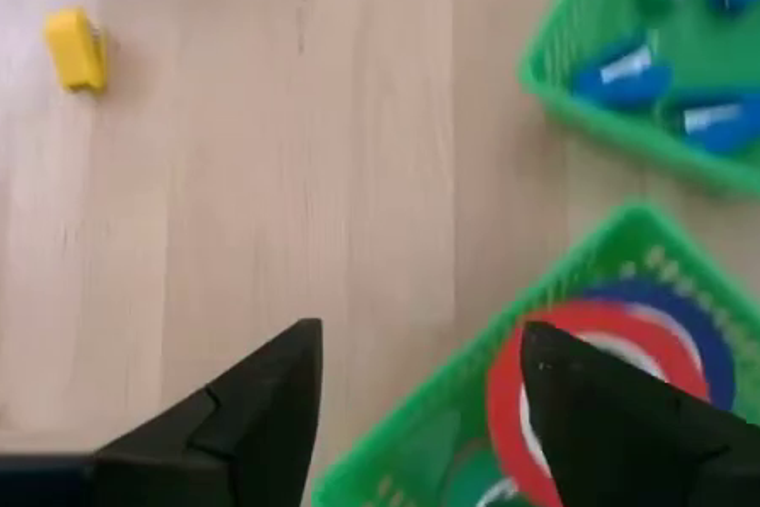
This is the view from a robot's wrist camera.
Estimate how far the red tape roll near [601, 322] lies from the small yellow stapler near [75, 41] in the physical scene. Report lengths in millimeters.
About 269 mm.
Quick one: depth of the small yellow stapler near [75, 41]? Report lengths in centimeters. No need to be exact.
About 27 cm.
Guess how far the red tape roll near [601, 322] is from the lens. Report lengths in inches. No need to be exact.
About 6 in.
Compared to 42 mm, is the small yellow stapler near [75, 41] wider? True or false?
False.
